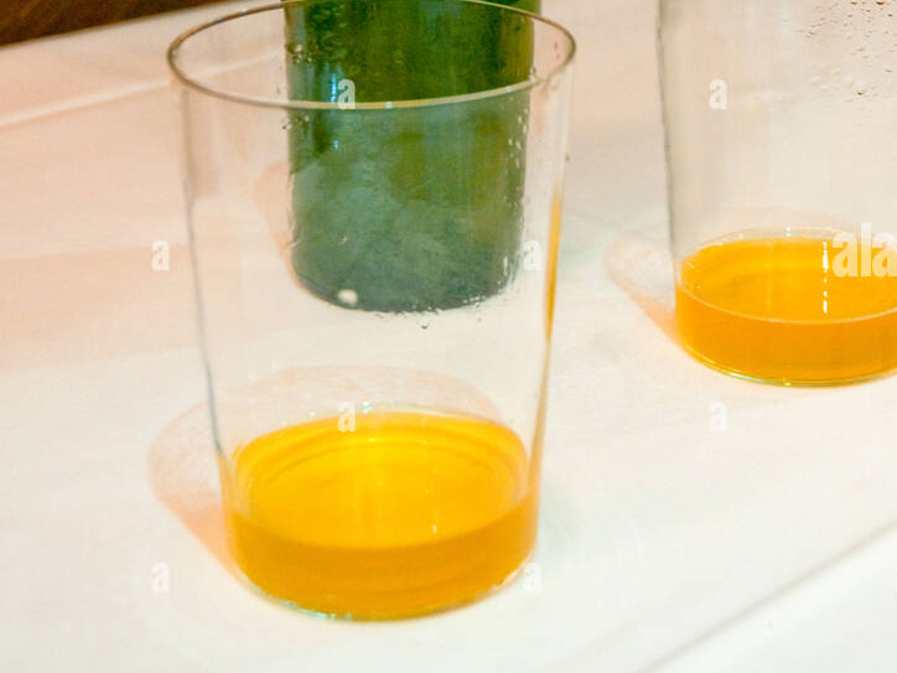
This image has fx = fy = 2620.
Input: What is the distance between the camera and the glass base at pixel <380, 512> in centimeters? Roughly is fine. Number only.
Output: 61
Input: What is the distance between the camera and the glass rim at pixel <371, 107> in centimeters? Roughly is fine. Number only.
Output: 58
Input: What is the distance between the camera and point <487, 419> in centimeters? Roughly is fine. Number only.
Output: 62
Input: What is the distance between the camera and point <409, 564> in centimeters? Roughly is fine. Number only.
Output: 60
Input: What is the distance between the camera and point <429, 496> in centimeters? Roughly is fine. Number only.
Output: 61
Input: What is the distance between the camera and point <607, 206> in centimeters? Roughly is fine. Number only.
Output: 84
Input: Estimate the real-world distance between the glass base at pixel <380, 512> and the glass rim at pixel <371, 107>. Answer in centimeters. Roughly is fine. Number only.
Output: 10
